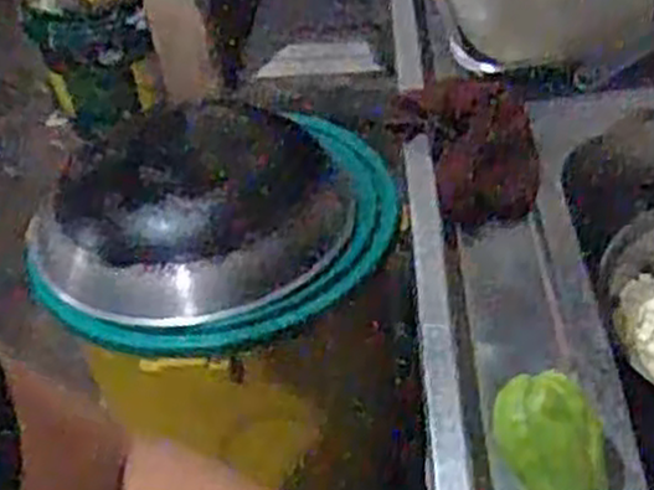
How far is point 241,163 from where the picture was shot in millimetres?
1109

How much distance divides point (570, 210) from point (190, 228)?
46.9cm

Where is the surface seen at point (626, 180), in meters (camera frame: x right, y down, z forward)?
(0.264, -0.057, 0.848)

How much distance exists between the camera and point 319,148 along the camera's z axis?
1.068m

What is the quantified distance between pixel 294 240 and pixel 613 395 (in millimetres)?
566

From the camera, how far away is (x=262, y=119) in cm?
108.1

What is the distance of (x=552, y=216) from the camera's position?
0.843 meters

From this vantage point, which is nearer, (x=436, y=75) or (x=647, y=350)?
(x=647, y=350)

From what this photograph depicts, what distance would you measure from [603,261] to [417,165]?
0.184m

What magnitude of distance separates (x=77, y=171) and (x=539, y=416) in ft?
2.482

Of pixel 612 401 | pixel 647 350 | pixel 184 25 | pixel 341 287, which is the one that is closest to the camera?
pixel 612 401

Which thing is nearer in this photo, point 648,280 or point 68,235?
point 648,280

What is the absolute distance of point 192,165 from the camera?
1124 mm

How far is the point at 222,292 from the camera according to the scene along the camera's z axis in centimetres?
112.9

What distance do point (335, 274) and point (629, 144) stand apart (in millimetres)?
381

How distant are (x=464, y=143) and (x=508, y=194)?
0.058m

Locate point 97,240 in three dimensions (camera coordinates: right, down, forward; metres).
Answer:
(-0.257, -0.006, 1.166)

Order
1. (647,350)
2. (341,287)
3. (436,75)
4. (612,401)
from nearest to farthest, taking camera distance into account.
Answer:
(612,401)
(647,350)
(436,75)
(341,287)

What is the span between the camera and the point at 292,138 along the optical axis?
1.075m

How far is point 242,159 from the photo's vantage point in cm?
110.6

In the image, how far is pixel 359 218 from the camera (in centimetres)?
109.6

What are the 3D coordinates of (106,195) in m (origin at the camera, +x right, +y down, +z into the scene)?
(-0.245, -0.056, 1.150)

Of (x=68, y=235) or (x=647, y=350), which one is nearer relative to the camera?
(x=647, y=350)
